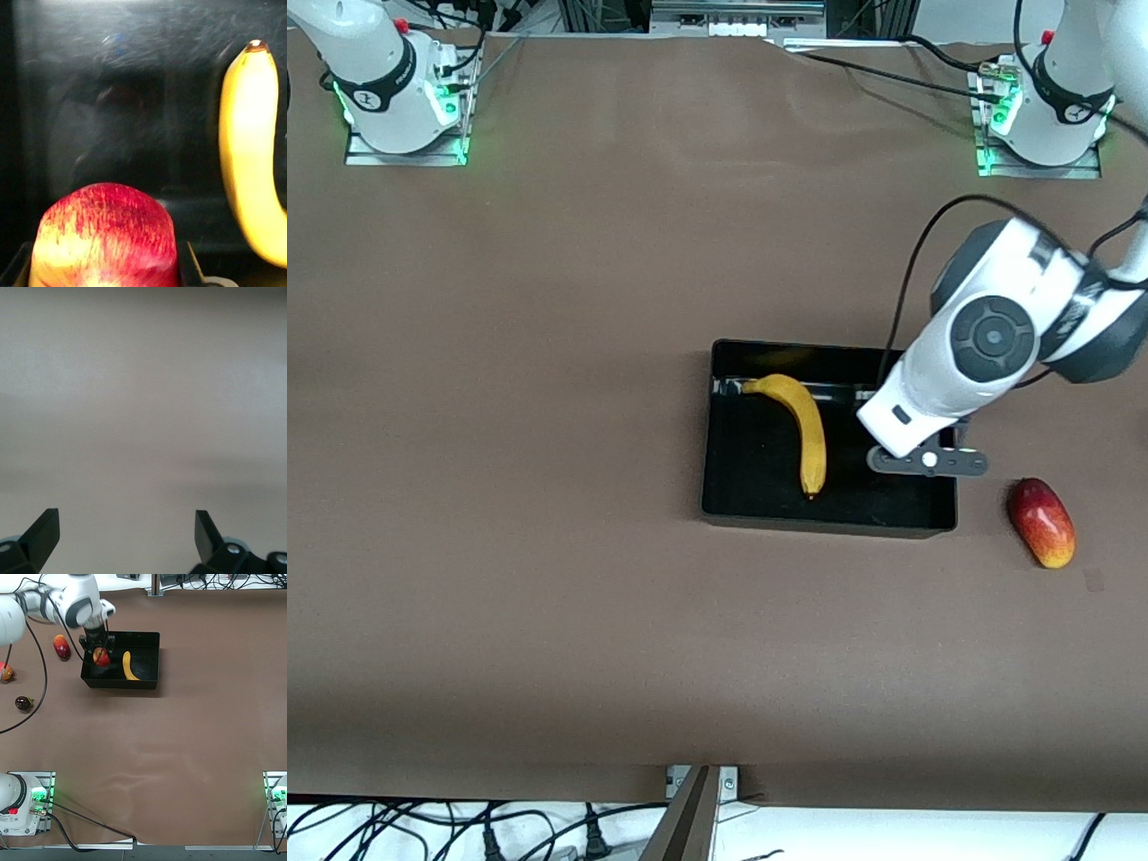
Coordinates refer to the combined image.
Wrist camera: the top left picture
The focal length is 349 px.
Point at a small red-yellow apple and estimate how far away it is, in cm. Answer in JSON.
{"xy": [105, 248], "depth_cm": 13.0}
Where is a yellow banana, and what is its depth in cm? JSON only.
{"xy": [252, 159], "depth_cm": 24.1}
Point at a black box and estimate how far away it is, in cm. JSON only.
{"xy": [135, 87], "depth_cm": 26.4}
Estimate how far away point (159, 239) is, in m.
0.139
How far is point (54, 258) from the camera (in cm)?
12.9
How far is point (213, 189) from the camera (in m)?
0.291
